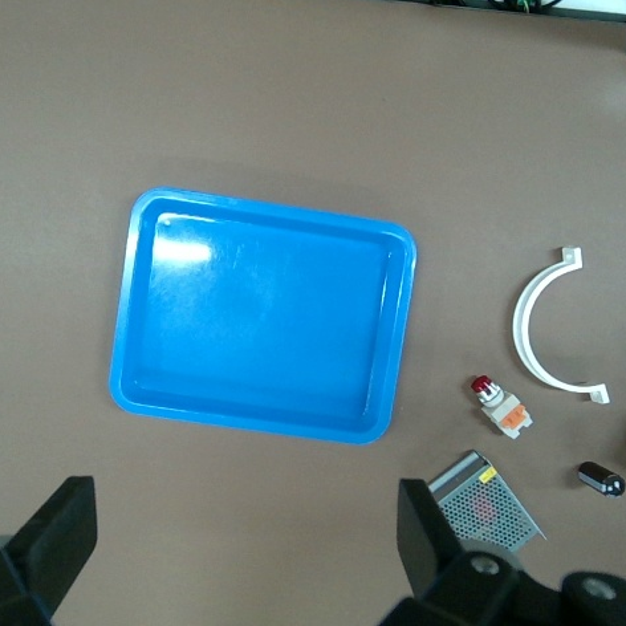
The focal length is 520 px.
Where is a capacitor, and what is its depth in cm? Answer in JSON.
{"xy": [601, 480], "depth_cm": 61.5}
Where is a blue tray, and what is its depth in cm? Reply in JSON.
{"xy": [263, 313], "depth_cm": 62.6}
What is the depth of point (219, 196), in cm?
58.2
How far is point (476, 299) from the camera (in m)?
0.640
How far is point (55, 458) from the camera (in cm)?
62.5
